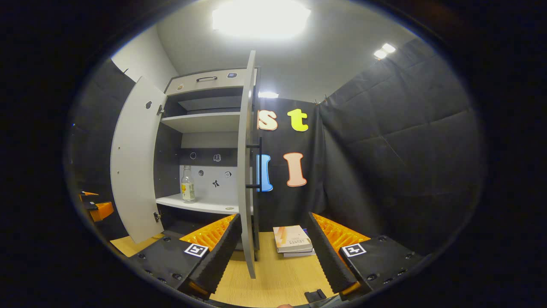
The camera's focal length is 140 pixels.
- Could you figure out which of the bottle at pixel [187, 184] and the point at [335, 196] is farther away?
- the point at [335, 196]
- Which is farther out, the point at [192, 147] or the point at [318, 167]?
- the point at [318, 167]
- Camera-wise, the point at [351, 65] or the point at [222, 182], which is closer?
- the point at [222, 182]
- What distance is the point at [360, 117] from the camera at? Measure in cm.
- around 78.4 cm
